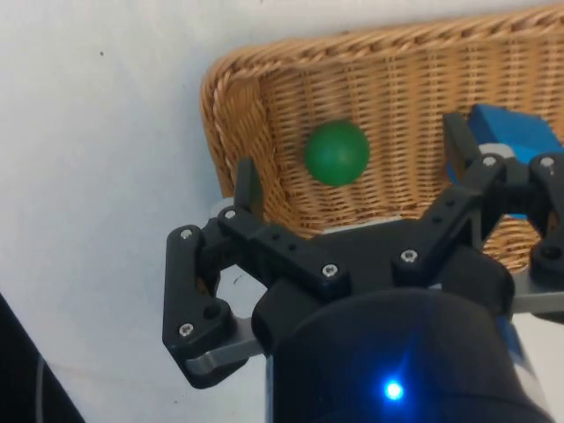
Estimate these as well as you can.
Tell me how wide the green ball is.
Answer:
Best guess: 4.4 cm.
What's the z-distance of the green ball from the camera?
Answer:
34.7 cm.
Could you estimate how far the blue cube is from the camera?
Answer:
33.4 cm.
